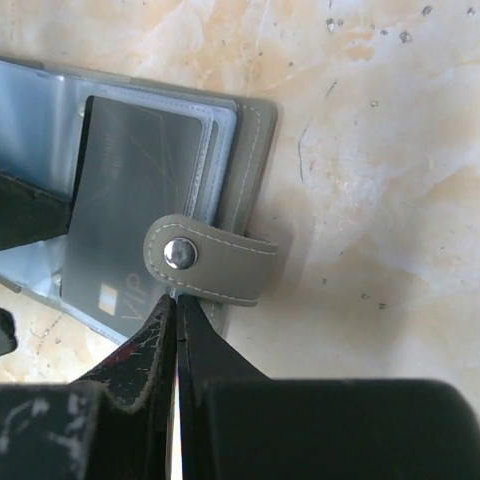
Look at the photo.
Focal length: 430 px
how long the strap is? (Unit: inches)

About 1.5 inches, I think.

How wide do my fingers need to spread to hold the strap? (Unit: inches)

Around 0.8 inches, I'd say.

